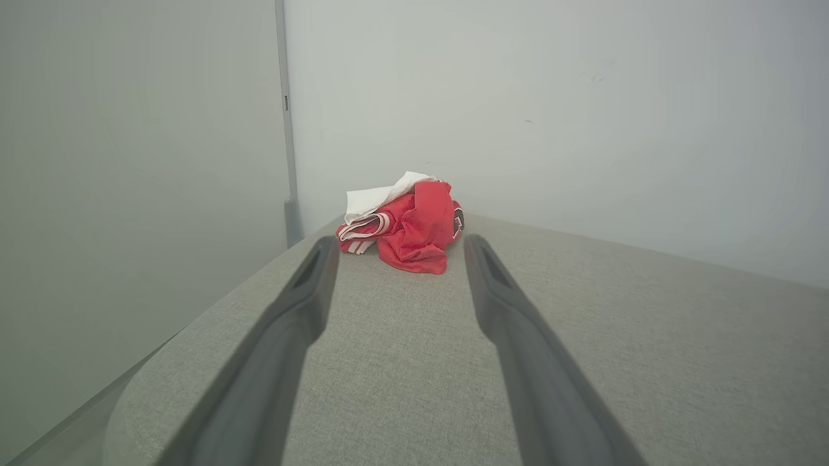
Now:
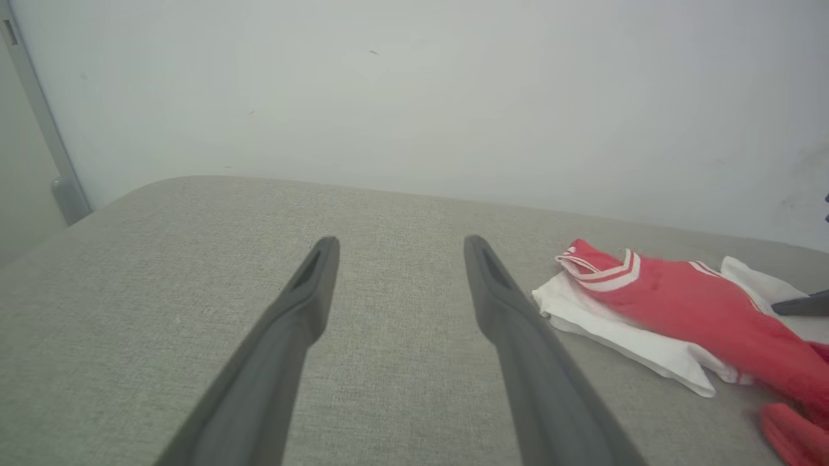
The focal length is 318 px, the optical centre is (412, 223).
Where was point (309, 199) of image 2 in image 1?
[479, 222]
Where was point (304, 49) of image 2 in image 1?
[475, 119]
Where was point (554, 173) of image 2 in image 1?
[686, 225]
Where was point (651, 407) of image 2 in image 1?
[756, 382]
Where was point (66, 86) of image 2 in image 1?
[309, 137]
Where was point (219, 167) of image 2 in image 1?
hidden
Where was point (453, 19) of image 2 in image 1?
[596, 97]
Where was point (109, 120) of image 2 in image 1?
[330, 161]
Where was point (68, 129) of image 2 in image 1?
[302, 165]
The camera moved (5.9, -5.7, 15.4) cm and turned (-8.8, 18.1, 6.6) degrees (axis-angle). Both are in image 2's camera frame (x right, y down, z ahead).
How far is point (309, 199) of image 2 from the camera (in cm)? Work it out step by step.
In image 1: (479, 222)
Lens distortion: small
Without the rotation = (479, 222) rotated by (8.8, -18.1, -6.6) degrees = (374, 171)
Disparity in x = 374 - 309 = 65 px
Pixels from centre = 374 - 412 = -38 px
Depth = (focal length × move right - pixels from centre × move ahead) / disparity = (318 × 5.9 - (-38) × 15.4) / 65 = (1876.2 - (-585.2)) / 65 = 2461.4 / 65 = 37.9 cm
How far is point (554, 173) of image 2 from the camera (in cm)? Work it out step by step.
In image 1: (686, 225)
Lens distortion: too large to triangulate
Estimated depth ≈ 57.6 cm
